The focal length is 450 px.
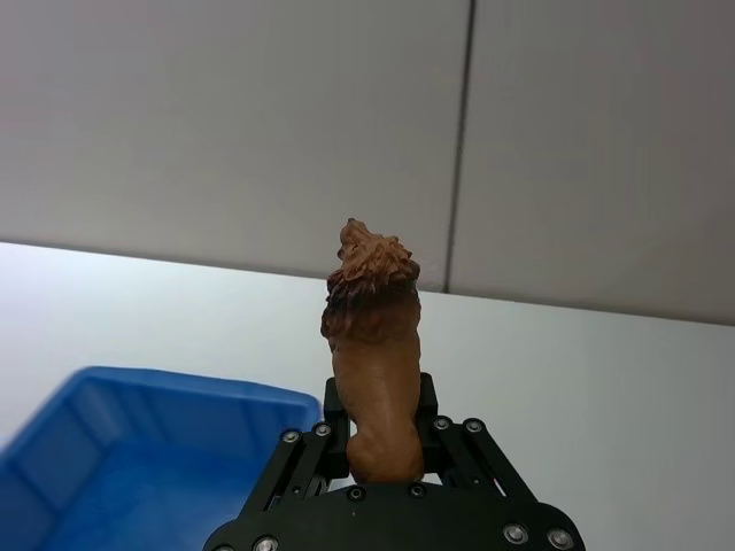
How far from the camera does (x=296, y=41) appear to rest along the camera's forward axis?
0.385m

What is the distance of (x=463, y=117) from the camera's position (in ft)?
1.278

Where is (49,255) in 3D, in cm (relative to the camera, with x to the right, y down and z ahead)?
(-39.2, -2.6, 55.8)

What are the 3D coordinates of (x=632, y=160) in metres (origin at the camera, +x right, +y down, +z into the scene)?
(0.224, -0.097, 0.376)

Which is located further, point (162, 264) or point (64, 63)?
point (162, 264)

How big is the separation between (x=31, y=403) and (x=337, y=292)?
37.3 cm

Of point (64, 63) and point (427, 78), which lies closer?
point (427, 78)

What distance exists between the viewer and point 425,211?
44.9 centimetres

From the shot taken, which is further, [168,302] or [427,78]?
[168,302]

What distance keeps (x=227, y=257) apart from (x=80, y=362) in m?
0.190

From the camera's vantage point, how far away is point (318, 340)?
43.2 centimetres

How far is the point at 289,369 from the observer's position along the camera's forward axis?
0.405 m

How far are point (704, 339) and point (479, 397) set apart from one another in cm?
23.3

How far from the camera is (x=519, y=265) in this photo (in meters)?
0.459

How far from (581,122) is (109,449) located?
448mm

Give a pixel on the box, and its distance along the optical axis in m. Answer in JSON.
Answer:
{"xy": [149, 459], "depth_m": 0.328}

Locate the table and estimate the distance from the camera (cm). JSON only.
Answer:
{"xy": [596, 367], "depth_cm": 39.6}

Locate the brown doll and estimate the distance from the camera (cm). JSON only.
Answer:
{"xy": [373, 343], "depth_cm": 15.1}

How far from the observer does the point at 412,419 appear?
0.487 ft

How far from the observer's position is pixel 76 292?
0.499 metres
